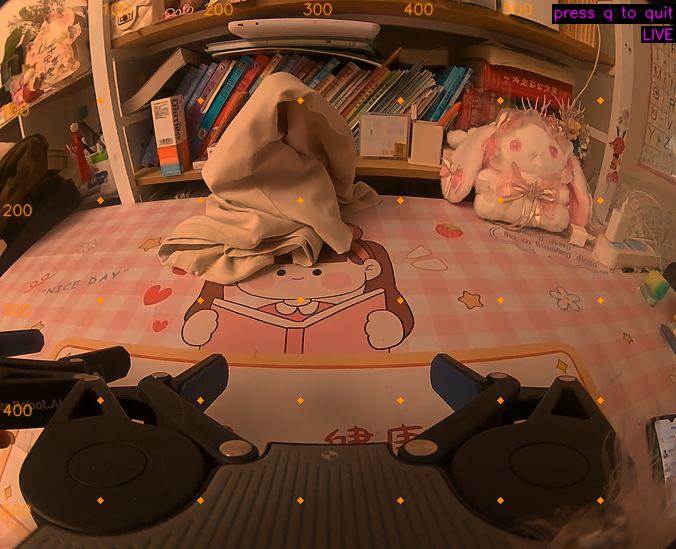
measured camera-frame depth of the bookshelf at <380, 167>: 19 inches.
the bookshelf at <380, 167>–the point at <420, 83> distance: 7 inches.
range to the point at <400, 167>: 19 inches.
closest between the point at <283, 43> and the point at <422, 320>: The point at <422, 320>.
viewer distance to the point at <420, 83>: 18 inches.
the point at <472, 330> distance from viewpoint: 10 inches.
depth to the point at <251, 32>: 14 inches.
